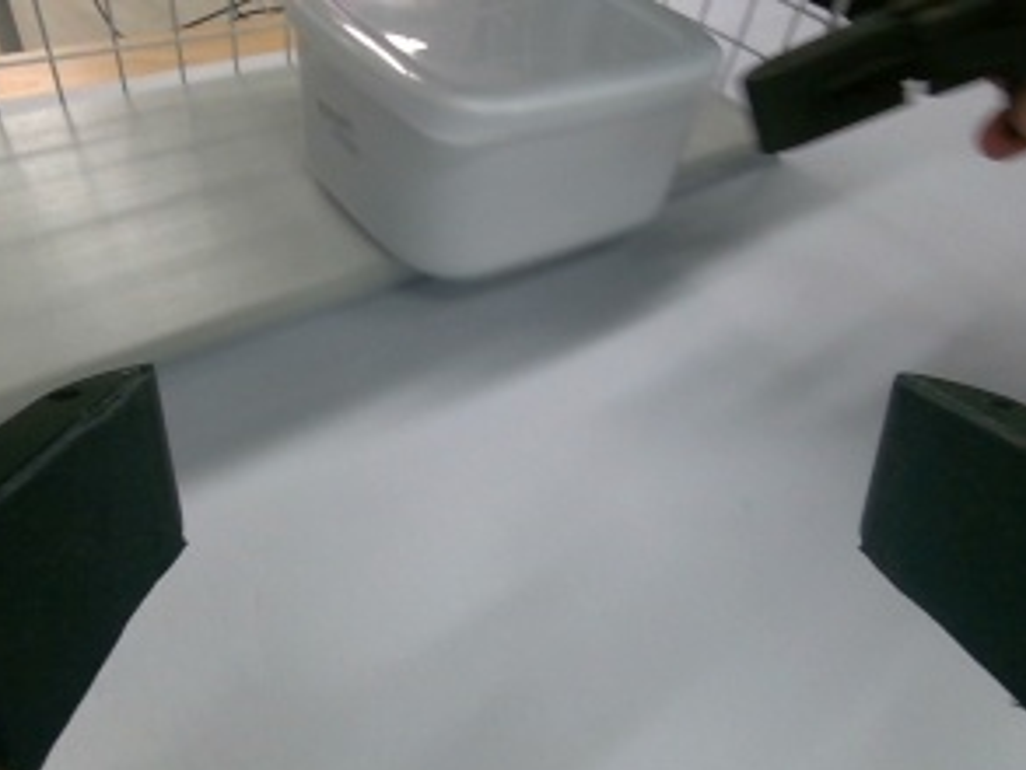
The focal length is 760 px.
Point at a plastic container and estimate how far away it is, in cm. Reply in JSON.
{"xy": [502, 110], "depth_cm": 20.6}
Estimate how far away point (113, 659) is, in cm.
16.8
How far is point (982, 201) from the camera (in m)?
0.370
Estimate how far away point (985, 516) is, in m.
0.078
